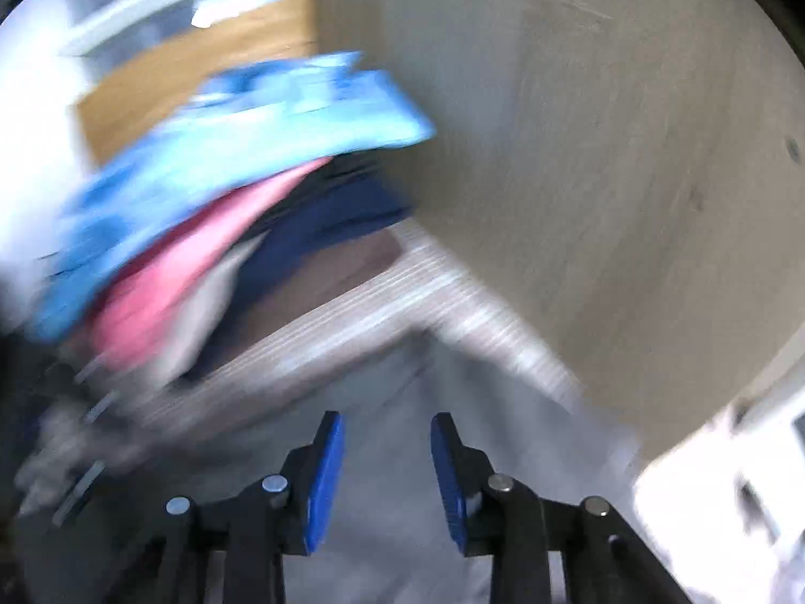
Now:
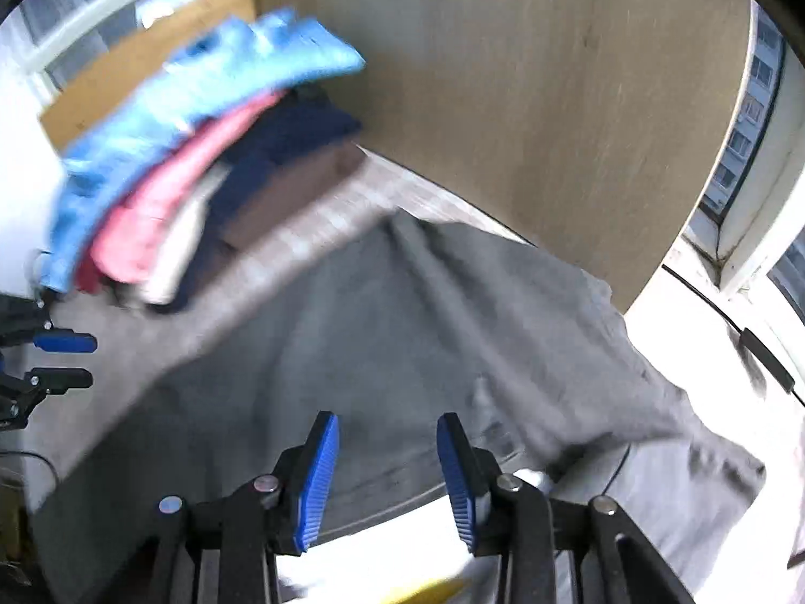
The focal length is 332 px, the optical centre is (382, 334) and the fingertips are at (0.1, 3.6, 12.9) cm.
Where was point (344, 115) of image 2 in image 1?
[399, 198]
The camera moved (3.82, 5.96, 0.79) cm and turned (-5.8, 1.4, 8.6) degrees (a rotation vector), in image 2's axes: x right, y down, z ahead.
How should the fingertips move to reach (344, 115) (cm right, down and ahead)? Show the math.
In image 1: (399, 198)
Lens distortion: too large to triangulate
Depth by eye ≈ 25.3 cm
Right of the camera ≈ -3.4 cm
Down from the camera ≈ -20.0 cm
From the fingertips = (right, down, depth) - fingertips = (-3.4, -20.0, 25.3) - (0.1, 3.6, 12.9) = (-3.5, -23.6, 12.4) cm
Would closing now pinch that exact spot? no
